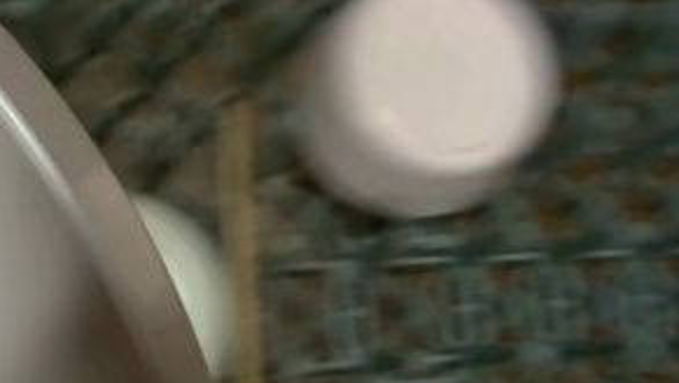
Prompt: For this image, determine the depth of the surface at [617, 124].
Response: I'd say 18.1 inches.

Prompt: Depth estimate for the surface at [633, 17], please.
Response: It's roughly 18.8 inches from the lens.

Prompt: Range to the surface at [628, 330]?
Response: The depth is 16.9 inches.

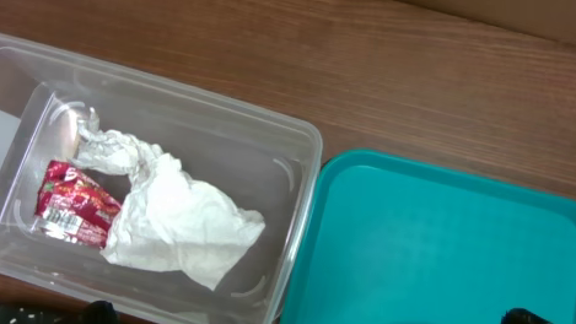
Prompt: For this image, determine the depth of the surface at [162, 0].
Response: I'd say 18.9 inches.

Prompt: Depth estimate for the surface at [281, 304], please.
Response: It's roughly 15.4 inches from the lens.

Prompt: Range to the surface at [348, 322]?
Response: The depth is 15.3 inches.

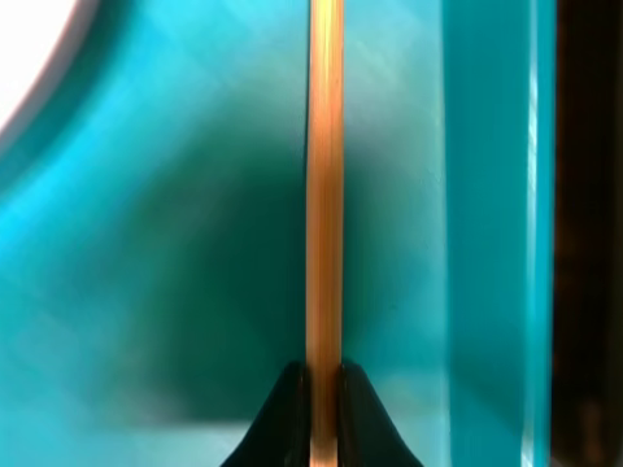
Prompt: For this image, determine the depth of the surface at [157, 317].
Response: I'd say 3.8 inches.

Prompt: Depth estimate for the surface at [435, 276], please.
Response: It's roughly 3.8 inches from the lens.

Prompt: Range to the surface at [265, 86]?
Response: The depth is 3.6 inches.

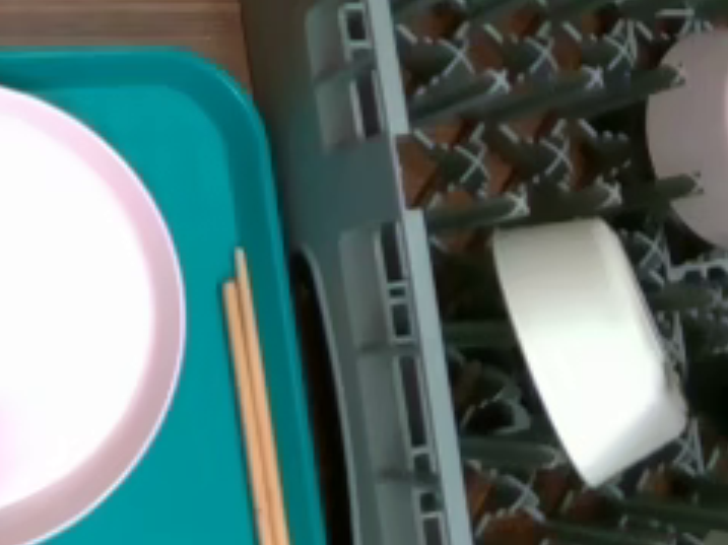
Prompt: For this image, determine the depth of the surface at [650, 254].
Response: I'd say 21.1 inches.

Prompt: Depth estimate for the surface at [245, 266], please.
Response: It's roughly 17.6 inches from the lens.

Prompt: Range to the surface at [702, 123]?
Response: The depth is 19.2 inches.

